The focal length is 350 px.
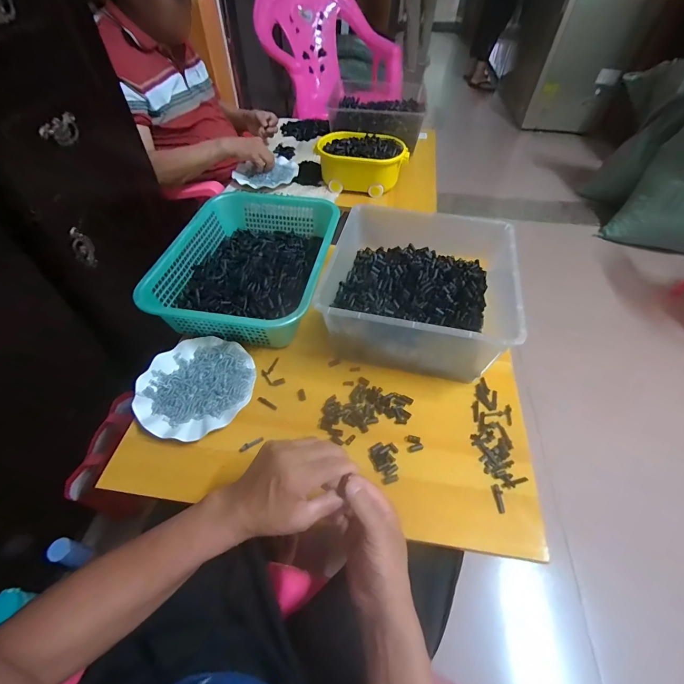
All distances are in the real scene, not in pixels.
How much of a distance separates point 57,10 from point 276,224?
0.51m

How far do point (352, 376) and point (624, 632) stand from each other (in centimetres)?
104.7

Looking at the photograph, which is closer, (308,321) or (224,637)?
(224,637)

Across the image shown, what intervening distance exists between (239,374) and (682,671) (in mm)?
1248

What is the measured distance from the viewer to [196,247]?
28.48 inches

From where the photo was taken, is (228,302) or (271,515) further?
(228,302)

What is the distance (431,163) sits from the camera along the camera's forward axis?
1.12 m

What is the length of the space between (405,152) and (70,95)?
28.78 inches

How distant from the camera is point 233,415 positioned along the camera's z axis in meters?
0.53

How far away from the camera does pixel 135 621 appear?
337 mm

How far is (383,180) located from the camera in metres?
0.94

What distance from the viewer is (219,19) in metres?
1.41

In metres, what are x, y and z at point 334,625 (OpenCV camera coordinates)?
(-0.011, 0.388, 0.493)

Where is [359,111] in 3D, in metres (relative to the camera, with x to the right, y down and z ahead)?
(0.058, -0.754, 1.140)

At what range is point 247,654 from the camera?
1.419 ft

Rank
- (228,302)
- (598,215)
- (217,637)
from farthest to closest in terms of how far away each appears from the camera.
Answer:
1. (598,215)
2. (228,302)
3. (217,637)

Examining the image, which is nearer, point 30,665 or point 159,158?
point 30,665

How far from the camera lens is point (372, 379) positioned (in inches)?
23.15

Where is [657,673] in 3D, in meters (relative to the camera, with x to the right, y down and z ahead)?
(0.762, 0.800, 0.875)

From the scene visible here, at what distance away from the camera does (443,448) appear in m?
0.52

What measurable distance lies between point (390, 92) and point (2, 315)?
188.6cm

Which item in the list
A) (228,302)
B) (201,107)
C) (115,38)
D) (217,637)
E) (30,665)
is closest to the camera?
(30,665)

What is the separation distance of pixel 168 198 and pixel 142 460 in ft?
2.46
